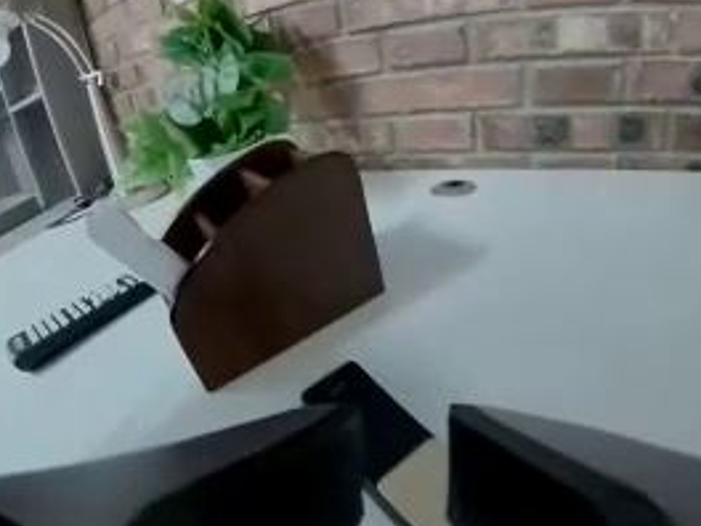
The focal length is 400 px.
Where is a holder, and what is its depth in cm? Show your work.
Location: (277, 240)
Edge pixels: (174, 303), (363, 195)
Size in the image = sqrt((363 - 174)**2 + (303 - 195)**2) = 218 px
Physical size ~ 14.3 cm
Distance = focal length * physical size / size in the image = 400 * 14.3 / 218 = 26.2 cm
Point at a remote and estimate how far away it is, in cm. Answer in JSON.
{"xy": [88, 314], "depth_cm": 31.5}
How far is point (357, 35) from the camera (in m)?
0.530
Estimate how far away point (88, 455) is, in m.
0.198
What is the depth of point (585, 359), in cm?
23.1
